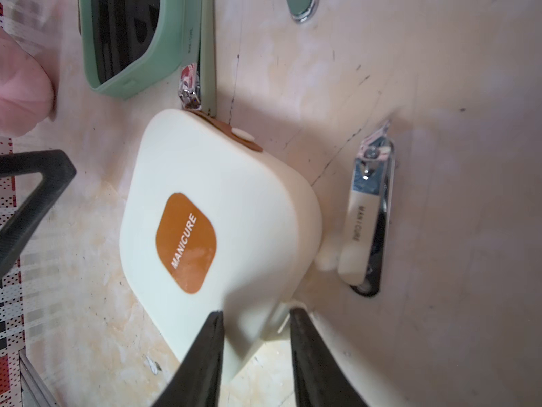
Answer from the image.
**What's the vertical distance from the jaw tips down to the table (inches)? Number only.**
0.9

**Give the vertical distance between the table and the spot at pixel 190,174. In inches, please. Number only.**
1.1

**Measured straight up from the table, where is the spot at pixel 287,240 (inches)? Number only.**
1.0

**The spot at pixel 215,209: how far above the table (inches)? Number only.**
1.1

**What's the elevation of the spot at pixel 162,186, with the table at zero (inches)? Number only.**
1.1

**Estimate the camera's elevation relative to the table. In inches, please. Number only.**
3.9

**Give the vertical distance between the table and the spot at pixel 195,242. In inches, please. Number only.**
1.1

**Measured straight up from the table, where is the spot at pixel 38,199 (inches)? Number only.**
2.4

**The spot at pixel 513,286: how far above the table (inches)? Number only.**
0.0

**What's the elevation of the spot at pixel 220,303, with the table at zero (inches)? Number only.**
1.1

